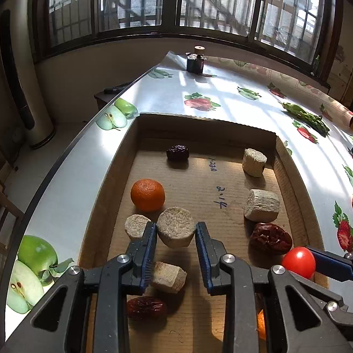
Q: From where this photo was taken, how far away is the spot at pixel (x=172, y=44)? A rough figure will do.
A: Depth: 894 millimeters.
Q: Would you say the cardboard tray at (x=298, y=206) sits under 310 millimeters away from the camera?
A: yes
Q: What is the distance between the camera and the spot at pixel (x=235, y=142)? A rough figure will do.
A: Estimated at 220 millimeters.
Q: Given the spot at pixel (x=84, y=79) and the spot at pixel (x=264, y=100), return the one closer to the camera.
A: It's the spot at pixel (x=264, y=100).
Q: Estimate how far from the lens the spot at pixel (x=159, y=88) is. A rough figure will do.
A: Maybe 349 millimeters.
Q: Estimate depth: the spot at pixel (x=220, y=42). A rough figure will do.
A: Maybe 845 millimeters.
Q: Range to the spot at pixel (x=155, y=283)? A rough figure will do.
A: The spot at pixel (x=155, y=283) sits about 98 millimeters away.
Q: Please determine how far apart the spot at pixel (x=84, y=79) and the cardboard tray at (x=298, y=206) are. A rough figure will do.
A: Close to 1628 millimeters.
